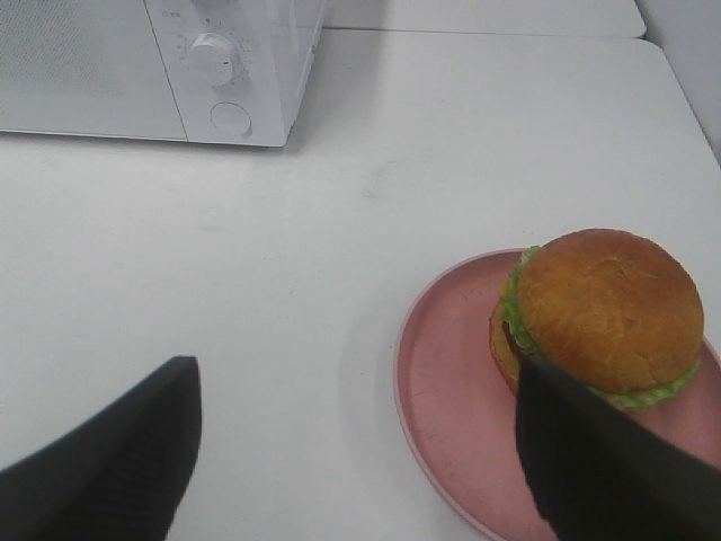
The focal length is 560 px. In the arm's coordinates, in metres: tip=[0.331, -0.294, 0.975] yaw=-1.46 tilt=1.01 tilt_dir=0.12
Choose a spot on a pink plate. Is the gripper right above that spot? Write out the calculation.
Pink plate: at (439, 373)
Spot straight below the gripper: below the picture
Offset right in the picture ≈ 0.056 m
Offset up in the picture ≈ 0.114 m
Picture right, in the arm's axes = (cos(yaw), sin(yaw)) = (cos(-1.46), sin(-1.46)) = (0.111, -0.994)
Picture up, in the arm's axes = (-sin(yaw), cos(yaw)) = (0.994, 0.111)
Move = offset right · picture right + offset up · picture up = 0.056 · (0.111, -0.994) + 0.114 · (0.994, 0.111) = (0.120, -0.043) m
Goal = tip + move = (0.331, -0.294) + (0.120, -0.043) = (0.451, -0.337) m
Length of the move = √(0.120² + (-0.043)²) = 0.127 m
Lined up (within 0.02 m)? 0.127 ≥ 0.02, so no
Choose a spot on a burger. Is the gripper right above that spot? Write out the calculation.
Burger: at (603, 306)
Spot straight below the gripper: below the picture
Offset right in the picture ≈ 0.133 m
Offset up in the picture ≈ 0.110 m
Picture right, in the arm's axes = (cos(yaw), sin(yaw)) = (cos(-1.46), sin(-1.46)) = (0.111, -0.994)
Picture up, in the arm's axes = (-sin(yaw), cos(yaw)) = (0.994, 0.111)
Move = offset right · picture right + offset up · picture up = 0.133 · (0.111, -0.994) + 0.110 · (0.994, 0.111) = (0.124, -0.120) m
Goal = tip + move = (0.331, -0.294) + (0.124, -0.120) = (0.455, -0.414) m
Length of the move = √(0.124² + (-0.120)²) = 0.173 m
Lined up (within 0.02 m)? 0.173 ≥ 0.02, so no
